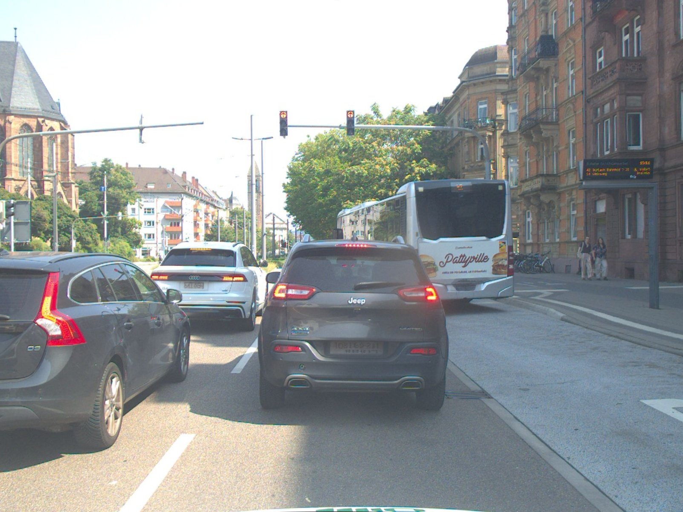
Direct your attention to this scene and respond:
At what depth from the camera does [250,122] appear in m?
44.6

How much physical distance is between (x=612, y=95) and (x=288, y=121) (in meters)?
14.4

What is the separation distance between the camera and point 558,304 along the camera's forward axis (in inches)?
617

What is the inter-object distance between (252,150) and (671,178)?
25951 mm

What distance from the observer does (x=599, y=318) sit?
1351 centimetres

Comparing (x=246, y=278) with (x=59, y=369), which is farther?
(x=246, y=278)

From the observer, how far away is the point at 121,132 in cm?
2304

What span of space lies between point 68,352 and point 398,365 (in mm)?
2770

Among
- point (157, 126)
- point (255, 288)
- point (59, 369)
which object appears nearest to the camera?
point (59, 369)

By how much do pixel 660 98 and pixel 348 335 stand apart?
25.5 m

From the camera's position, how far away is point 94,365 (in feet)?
15.7

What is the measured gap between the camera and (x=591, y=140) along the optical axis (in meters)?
31.0

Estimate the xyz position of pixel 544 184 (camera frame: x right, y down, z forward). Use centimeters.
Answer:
(1151, -390, 3930)

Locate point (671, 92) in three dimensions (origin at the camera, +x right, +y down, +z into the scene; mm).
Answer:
(12763, -6031, 26796)

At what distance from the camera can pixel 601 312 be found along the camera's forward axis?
14.5m

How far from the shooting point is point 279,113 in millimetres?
23064

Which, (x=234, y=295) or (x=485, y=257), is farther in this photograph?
(x=485, y=257)

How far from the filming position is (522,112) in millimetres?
45907

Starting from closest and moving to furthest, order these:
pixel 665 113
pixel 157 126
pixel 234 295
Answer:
pixel 234 295 < pixel 157 126 < pixel 665 113

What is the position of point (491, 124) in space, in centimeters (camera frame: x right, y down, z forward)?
(1332, -1107, 6110)

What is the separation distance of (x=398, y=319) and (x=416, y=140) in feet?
208

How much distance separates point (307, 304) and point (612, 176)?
470 inches

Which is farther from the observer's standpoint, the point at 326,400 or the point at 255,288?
the point at 255,288
